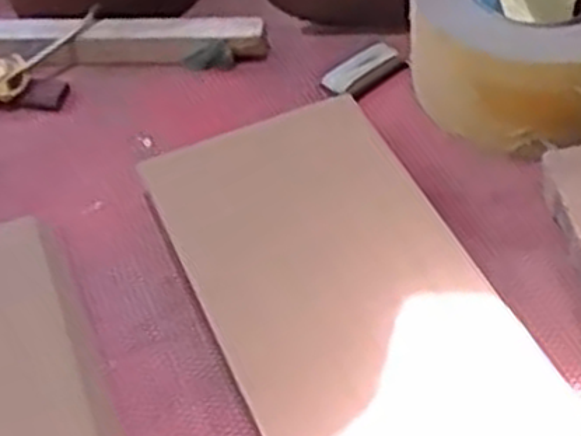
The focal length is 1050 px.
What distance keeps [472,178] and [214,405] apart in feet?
1.062

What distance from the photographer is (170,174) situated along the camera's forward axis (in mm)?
924

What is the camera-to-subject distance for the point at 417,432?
0.722 m

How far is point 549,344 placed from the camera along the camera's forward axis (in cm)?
87.3

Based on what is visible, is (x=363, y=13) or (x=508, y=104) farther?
(x=363, y=13)

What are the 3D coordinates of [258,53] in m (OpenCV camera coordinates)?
(-0.033, -0.167, 1.064)

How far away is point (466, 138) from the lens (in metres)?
0.964

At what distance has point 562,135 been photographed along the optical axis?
91.8 centimetres

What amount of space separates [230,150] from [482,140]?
234 millimetres

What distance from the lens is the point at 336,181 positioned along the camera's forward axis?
93.3 centimetres

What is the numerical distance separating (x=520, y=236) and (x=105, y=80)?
1.448ft

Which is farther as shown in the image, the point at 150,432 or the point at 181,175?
the point at 181,175

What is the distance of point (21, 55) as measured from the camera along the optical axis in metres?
1.037

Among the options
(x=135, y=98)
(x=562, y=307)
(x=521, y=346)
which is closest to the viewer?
(x=521, y=346)

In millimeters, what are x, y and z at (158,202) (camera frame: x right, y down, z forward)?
(-115, -14, 932)

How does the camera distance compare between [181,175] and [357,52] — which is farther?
[357,52]

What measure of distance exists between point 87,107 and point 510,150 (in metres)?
0.413

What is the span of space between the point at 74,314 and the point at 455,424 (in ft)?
1.067

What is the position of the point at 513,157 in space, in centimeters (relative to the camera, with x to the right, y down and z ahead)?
(20.4, -5.5, 94.6)

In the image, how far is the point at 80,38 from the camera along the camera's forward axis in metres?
1.054

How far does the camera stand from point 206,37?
1041 mm

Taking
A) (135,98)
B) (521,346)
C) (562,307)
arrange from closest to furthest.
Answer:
(521,346), (562,307), (135,98)

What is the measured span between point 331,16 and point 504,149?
0.873ft
